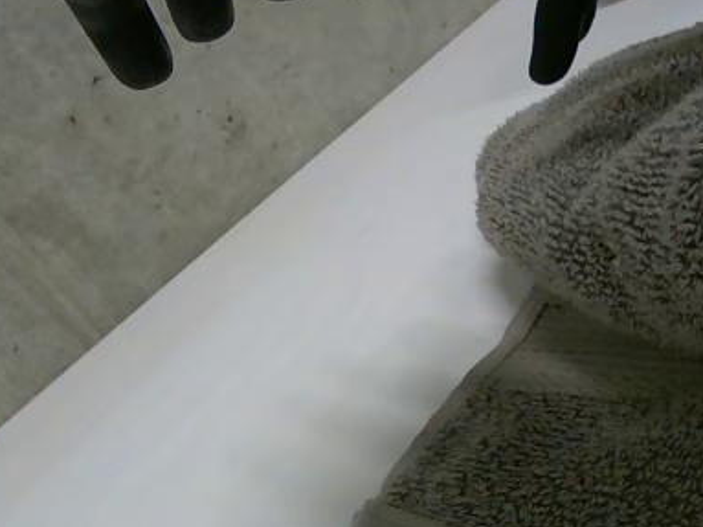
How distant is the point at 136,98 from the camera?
625 mm

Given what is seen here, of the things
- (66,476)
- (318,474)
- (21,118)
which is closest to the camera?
(318,474)

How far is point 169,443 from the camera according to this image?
1.162 ft

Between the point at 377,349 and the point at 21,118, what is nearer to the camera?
the point at 377,349

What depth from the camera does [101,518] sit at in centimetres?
33.2

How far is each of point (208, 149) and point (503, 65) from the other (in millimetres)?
272

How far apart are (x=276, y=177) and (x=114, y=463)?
0.38 m

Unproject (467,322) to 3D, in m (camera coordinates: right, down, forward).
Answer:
(0.046, 0.023, 0.283)

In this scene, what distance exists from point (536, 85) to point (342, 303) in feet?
0.73

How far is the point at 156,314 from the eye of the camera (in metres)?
0.57

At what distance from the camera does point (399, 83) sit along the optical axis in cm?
77.6

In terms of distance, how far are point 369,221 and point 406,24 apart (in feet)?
1.34

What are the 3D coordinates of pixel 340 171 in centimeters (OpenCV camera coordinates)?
(-0.8, -7.7, 60.5)

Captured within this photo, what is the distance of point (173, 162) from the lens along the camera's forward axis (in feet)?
2.11

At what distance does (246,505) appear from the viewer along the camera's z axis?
0.27m

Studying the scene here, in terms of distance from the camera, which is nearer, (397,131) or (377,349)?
(377,349)

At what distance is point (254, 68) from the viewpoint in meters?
0.68

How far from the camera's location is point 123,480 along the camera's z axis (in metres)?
0.35

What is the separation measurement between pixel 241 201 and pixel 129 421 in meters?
0.30

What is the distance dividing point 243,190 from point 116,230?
0.12m

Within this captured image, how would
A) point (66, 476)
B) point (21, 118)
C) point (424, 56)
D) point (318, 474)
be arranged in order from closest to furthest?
point (318, 474), point (66, 476), point (21, 118), point (424, 56)

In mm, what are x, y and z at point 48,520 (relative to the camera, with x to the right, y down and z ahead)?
(-146, 125, 365)

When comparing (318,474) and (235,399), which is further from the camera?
(235,399)
